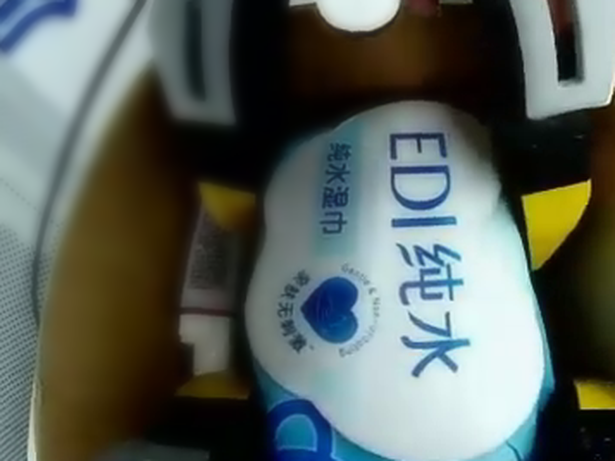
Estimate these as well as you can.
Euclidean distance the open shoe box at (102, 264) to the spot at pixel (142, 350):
1.4 inches
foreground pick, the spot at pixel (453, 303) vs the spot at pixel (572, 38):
the spot at pixel (572, 38)
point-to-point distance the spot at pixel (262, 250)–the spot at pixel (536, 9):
3.5 inches
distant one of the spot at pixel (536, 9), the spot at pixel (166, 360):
the spot at pixel (166, 360)
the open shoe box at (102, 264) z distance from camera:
4.0 inches
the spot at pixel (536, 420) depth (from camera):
2.6 inches
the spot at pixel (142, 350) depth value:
4.6 inches
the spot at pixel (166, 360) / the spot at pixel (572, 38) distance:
6.3 inches
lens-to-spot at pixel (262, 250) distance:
4.0 inches
